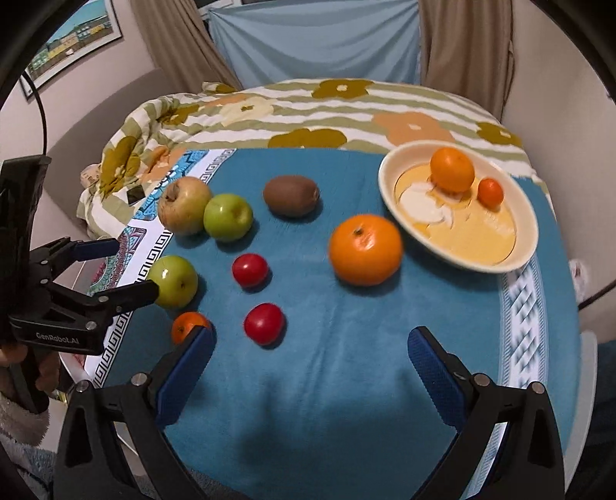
Prompt: Looking at this photo, what's the depth of point <311, 177> (metres)? Leave out the unit.
Response: 0.295

Prompt: Point <392, 269> to point <311, 177>, how far (metres)? Leave out the unit.
Response: 0.178

Prompt: Let me know the depth of point <169, 304>. (Unit: metres) Leave out the unit.
Response: 0.191

Prompt: What's the depth of point <295, 282> in this frame (metres)? Leave out the unit.
Response: 0.218

Prompt: Point <392, 269> or point <293, 187>, which one's closer?
Response: point <392, 269>

